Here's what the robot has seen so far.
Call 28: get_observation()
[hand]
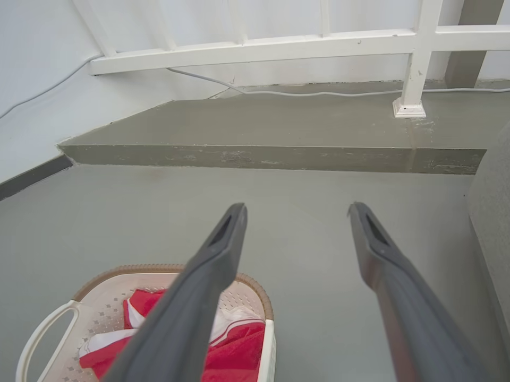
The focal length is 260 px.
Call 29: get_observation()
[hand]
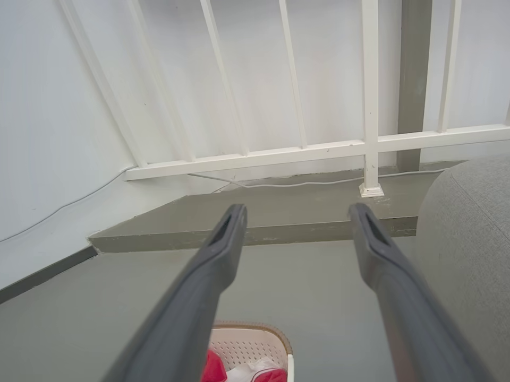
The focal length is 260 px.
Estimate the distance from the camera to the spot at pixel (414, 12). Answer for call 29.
71.6 cm
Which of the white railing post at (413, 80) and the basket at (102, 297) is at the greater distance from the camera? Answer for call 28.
The white railing post
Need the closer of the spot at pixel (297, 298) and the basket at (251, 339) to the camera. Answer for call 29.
The basket at (251, 339)
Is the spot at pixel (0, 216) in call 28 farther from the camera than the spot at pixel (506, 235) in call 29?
Yes
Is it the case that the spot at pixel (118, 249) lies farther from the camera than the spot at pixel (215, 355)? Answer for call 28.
Yes
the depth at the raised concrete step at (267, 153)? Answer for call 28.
64.8 cm
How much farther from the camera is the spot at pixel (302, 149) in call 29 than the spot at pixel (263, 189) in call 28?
17.8 cm
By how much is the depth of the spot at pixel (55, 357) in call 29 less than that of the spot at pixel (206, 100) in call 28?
21.2 cm
